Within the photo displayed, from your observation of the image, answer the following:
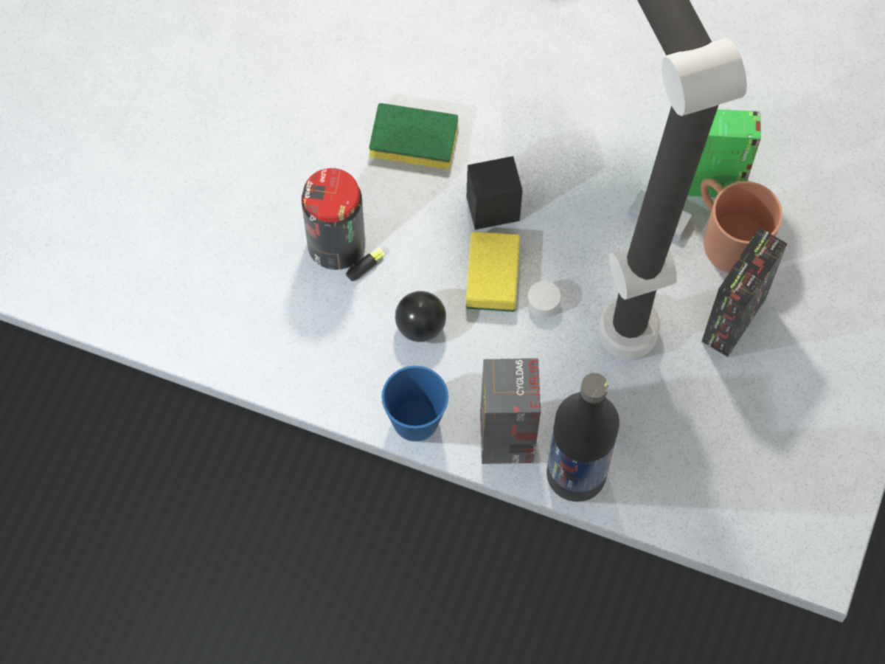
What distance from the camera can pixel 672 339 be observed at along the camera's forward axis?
2.506 m

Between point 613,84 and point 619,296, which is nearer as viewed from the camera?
point 619,296

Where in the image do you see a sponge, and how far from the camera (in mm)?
[414, 136], 2592 mm

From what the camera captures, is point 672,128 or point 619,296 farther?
point 619,296

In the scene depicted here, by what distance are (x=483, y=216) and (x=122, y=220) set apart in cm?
48.2

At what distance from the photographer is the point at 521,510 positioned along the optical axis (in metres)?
3.056

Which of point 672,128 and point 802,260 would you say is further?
point 802,260

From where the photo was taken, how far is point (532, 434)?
2.340 m

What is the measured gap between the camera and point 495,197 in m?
2.491

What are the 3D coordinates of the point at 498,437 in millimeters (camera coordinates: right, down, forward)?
(68, 129, 2350)

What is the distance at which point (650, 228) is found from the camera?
7.102ft

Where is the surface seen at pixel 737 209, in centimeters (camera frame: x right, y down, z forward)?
(39.2, -16.3, 255.8)

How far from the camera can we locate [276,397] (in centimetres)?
247.2

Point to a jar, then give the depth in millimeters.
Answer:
(333,218), 2406 millimeters

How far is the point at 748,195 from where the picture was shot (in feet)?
8.271

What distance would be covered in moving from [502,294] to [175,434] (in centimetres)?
82.0

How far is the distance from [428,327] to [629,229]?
0.319m

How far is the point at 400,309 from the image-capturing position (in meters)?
2.462

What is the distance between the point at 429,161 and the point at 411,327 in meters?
0.262
